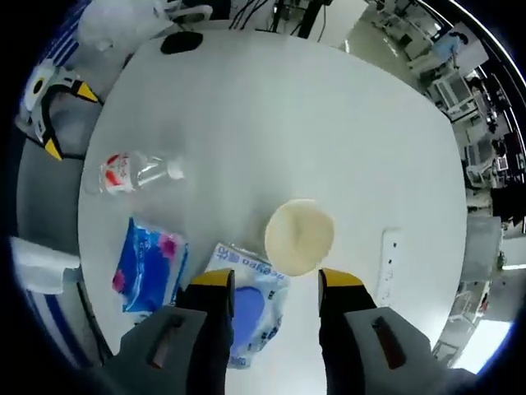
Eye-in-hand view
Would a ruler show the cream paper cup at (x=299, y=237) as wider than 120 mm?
no

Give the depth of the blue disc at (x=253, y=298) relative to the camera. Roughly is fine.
About 197 mm.

